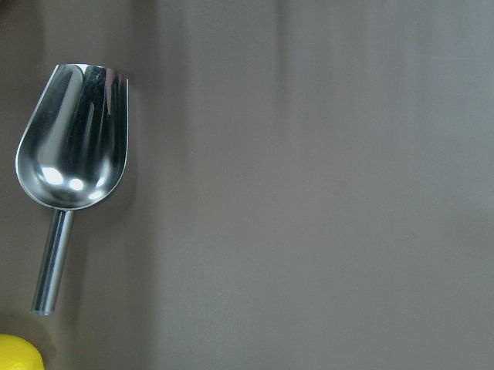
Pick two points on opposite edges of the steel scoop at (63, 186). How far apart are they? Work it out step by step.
Actual size: about 8.0 cm
Edges: (14, 163), (97, 202)
Size in pixels = sqrt((97 - 14)^2 + (202 - 163)^2) = 92 px
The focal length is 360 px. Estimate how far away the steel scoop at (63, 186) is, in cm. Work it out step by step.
Distance = focal length * actual size / size in pixels = 360 * 8.0 / 92 = 31.3 cm
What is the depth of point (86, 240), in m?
0.371
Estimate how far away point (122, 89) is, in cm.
35.5
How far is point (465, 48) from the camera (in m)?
0.390
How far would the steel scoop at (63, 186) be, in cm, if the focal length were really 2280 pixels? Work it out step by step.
Distance = focal length * actual size / size in pixels = 2280 * 8.0 / 92 = 198.3 cm
